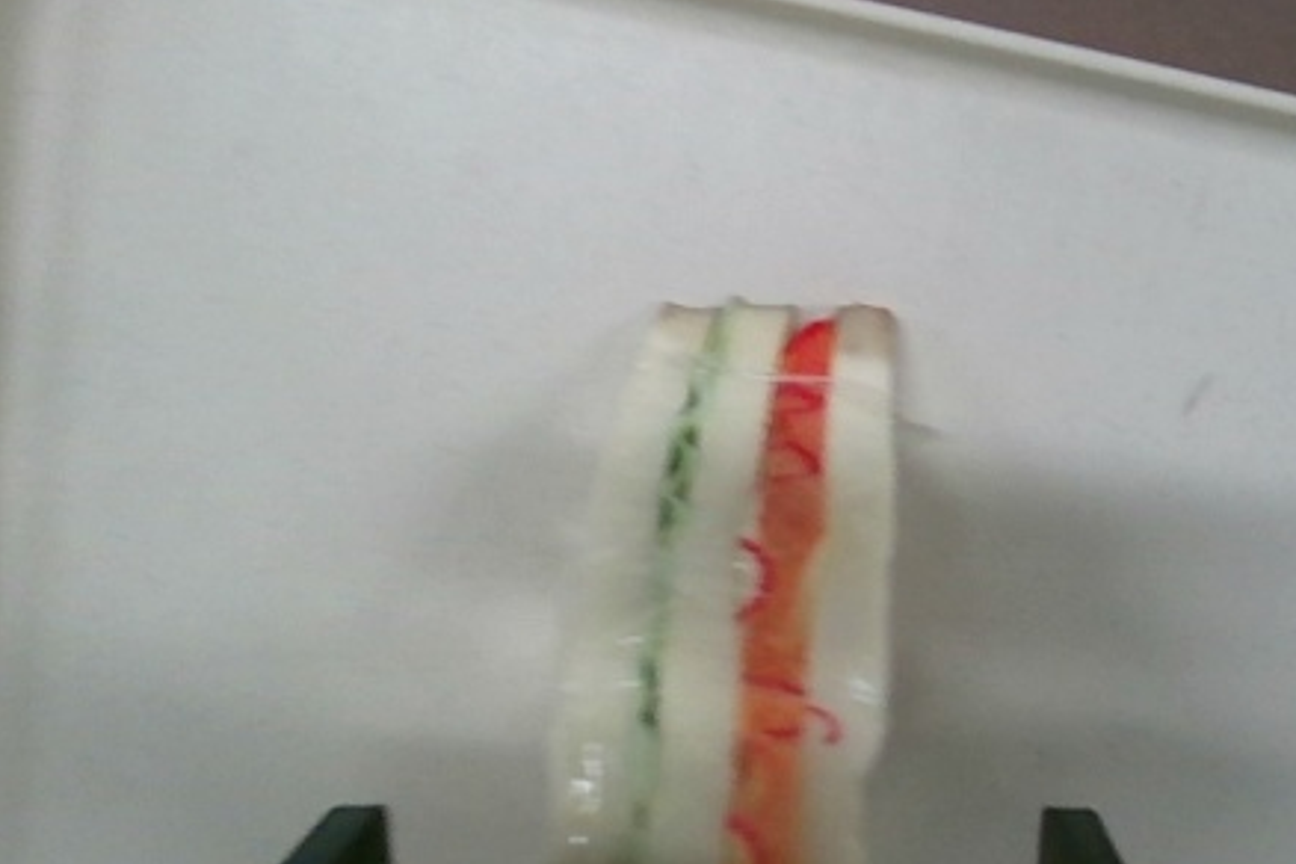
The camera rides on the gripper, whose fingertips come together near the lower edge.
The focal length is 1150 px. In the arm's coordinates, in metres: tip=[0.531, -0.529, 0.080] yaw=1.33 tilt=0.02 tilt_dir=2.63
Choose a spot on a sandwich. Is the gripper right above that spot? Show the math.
Sandwich: pixel (744, 628)
Going straight down, the gripper lands at: (726, 814)
Gap right in the image ≈ 0.003 m
Gap up in the image ≈ 0.024 m
Image right, in the arm's axes = (cos(yaw), sin(yaw)) = (cos(1.33), sin(1.33)) = (0.238, 0.971)
Image up, in the arm's axes = (-sin(yaw), cos(yaw)) = (-0.971, 0.238)
Move = gap right * image right + gap up * image up = 0.003 * (0.238, 0.971) + 0.024 * (-0.971, 0.238) = (-0.023, 0.009) m
New position = tip + move = (0.531, -0.529) + (-0.023, 0.009) = (0.508, -0.520) m
Length of the move = sqrt((-0.023)^2 + 0.009^2) = 0.025 m
Lined up (within 0.02 m)? 0.025 >= 0.02, so no
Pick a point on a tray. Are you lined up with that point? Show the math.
Tray: pixel (244, 329)
Going straight down, the gripper lands at: (726, 814)
Gap right in the image ≈ -0.098 m
Gap up in the image ≈ 0.071 m
Image right, in the arm's axes = (cos(yaw), sin(yaw)) = (cos(1.33), sin(1.33)) = (0.238, 0.971)
Image up, in the arm's axes = (-sin(yaw), cos(yaw)) = (-0.971, 0.238)
Move = gap right * image right + gap up * image up = -0.098 * (0.238, 0.971) + 0.071 * (-0.971, 0.238) = (-0.092, -0.078) m
New position = tip + move = (0.531, -0.529) + (-0.092, -0.078) = (0.439, -0.607) m
Length of the move = sqrt((-0.092)^2 + (-0.078)^2) = 0.121 m
Lined up (within 0.02 m)? 0.121 >= 0.02, so no
